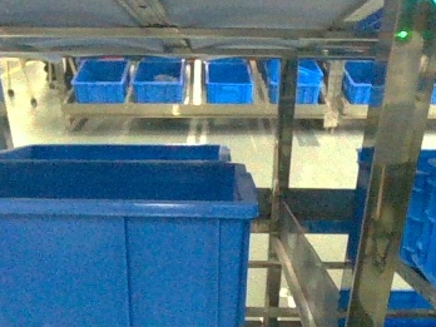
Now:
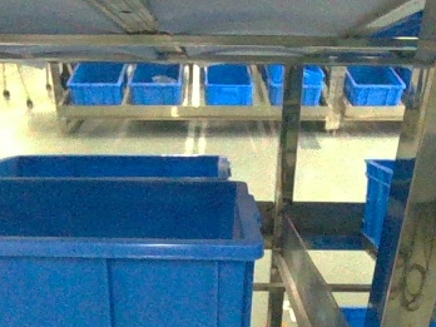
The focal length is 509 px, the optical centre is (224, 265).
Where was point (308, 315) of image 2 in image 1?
[301, 286]
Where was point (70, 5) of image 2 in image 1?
[95, 0]
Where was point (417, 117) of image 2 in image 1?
[380, 89]
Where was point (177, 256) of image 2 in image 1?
[184, 214]
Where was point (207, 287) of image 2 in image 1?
[210, 242]
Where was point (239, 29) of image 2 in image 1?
[238, 22]
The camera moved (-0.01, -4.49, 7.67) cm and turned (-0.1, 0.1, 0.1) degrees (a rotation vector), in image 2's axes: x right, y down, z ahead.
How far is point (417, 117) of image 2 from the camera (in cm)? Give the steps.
In image 1: (380, 89)
Lens distortion: small
With the camera's turn undone = (380, 89) rotated by (0.1, -0.1, -0.1) degrees = (379, 88)
Parallax in x = 379 - 417 = -38 px
Pixels from centre = 379 - 224 = 155 px
Depth = (focal length * move right - pixels from centre * move ahead) / parallax = (509 * (-0.01) - 155 * 7.67) / (-38) = (-5.09 - 1188.85) / (-38) = -1193.94 / (-38) = 31.4 cm
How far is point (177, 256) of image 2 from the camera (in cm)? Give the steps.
In image 1: (184, 214)
Lens distortion: small
With the camera's turn undone = (184, 214) rotated by (0.1, -0.1, -0.1) degrees = (183, 213)
Parallax in y = 213 - 256 = -43 px
Pixels from centre = 213 - 265 = -52 px
Depth = (focal length * move down - pixels from centre * move ahead) / parallax = (509 * (-4.49) - (-52) * 7.67) / (-43) = (-2285.41 - (-398.84)) / (-43) = -1886.57 / (-43) = 43.9 cm
